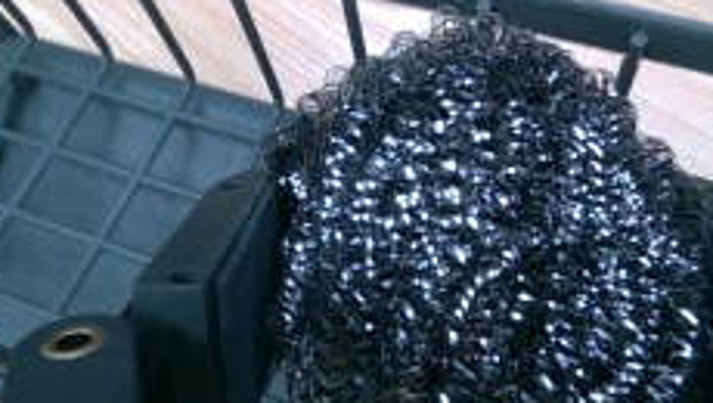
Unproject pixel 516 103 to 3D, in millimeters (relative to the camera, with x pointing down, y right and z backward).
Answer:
(-12, 19, -78)

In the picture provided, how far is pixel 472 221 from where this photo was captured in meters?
0.071

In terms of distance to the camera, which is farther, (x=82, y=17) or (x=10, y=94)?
(x=10, y=94)

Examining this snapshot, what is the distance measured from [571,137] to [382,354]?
0.033 m

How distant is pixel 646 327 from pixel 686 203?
1.6 centimetres

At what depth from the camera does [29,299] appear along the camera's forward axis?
0.191 metres

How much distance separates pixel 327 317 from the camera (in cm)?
7.5

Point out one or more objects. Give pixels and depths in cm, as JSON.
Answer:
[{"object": "scourer", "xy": [485, 289], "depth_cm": 7.0}]

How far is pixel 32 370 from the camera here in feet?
0.206

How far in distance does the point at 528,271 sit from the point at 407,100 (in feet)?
0.082

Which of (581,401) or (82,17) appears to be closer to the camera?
(581,401)

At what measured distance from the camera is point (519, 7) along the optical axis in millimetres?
115

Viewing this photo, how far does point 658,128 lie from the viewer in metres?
0.212

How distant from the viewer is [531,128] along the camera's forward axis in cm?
7.6

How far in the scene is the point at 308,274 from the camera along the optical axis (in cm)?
7.9

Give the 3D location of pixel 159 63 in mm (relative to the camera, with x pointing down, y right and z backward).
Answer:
(-50, -71, -252)

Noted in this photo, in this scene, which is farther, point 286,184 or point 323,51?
point 323,51
